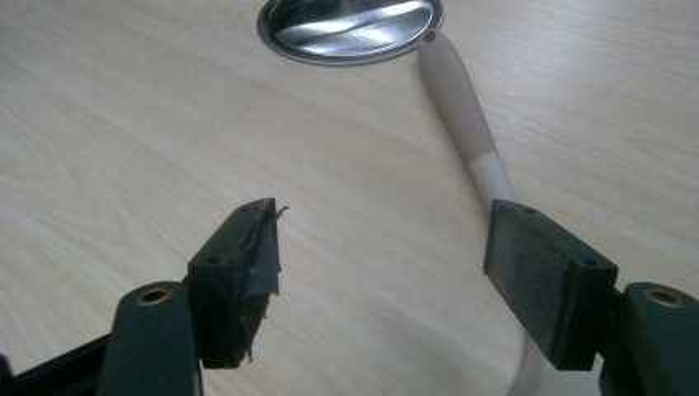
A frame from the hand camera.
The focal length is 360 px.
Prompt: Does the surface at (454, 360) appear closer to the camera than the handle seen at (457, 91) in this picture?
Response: yes

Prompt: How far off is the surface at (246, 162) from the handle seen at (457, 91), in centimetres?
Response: 13.1 cm

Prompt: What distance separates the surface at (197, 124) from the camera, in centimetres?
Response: 22.5 cm

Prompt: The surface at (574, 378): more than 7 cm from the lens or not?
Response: yes

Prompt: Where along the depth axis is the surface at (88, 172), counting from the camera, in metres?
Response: 0.207 m

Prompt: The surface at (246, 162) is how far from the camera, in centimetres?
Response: 20.2 cm

